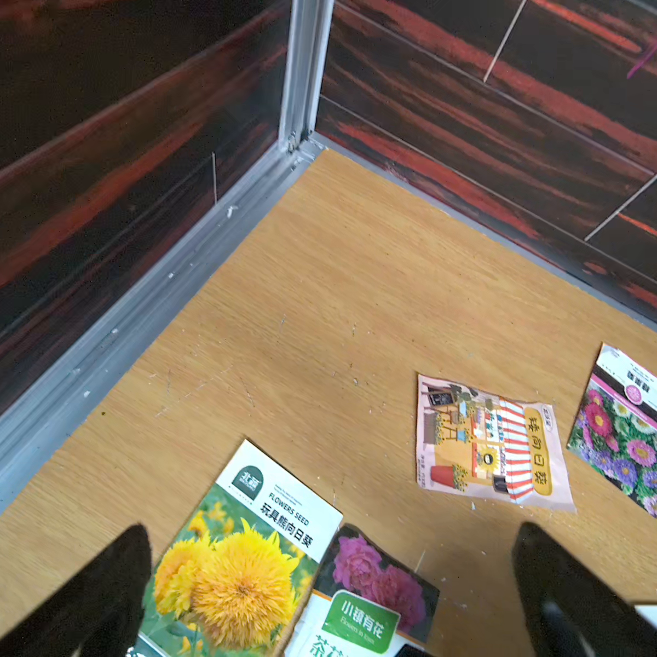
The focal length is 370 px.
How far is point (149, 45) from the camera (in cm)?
31.5
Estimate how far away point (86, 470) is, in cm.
32.2
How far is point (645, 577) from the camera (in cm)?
37.0
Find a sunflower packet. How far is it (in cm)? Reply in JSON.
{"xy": [236, 569], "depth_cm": 30.8}
